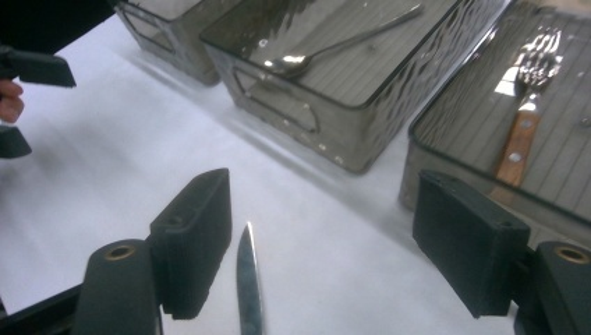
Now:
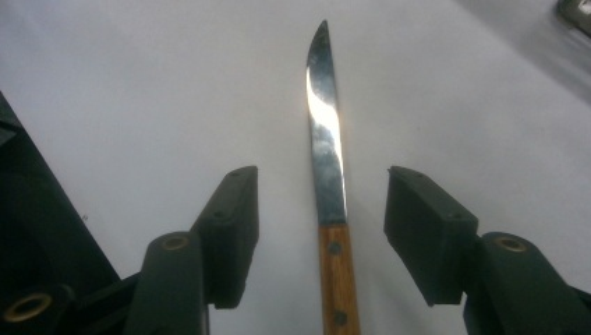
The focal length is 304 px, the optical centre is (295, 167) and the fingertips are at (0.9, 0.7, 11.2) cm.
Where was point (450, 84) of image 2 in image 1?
[339, 262]
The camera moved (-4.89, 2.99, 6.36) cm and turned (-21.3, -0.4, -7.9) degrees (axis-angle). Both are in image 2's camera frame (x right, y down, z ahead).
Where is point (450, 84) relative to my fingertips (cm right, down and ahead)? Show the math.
Match in image 1: (339, 262)
Lens distortion: small
With the camera's turn undone = (339, 262) rotated by (21.3, 0.4, 7.9) degrees = (334, 151)
Parallax in x = 334 − 450 = -116 px
Pixels from centre = 334 − 295 = 39 px
Depth = (focal length × move right − pixels from centre × move ahead) / parallax = (304 × (-4.89) − 39 × 6.36) / (-116) = (-1486.56 − 248.04) / (-116) = -1734.6 / (-116) = 15.0 cm
Right of the camera = (x − centre x) × depth / focal length = (450 − 295) × 15.0 / 304 = 7.6 cm
Down from the camera = (y − centre y) × depth / focal length = (84 − 167) × 15.0 / 304 = -4.1 cm
Offset = (right, down, depth) − fingertips = (7.6, -4.1, 15.0) − (0.9, 0.7, 11.2) = (6.7, -4.8, 3.8) cm
Between the fingers? no
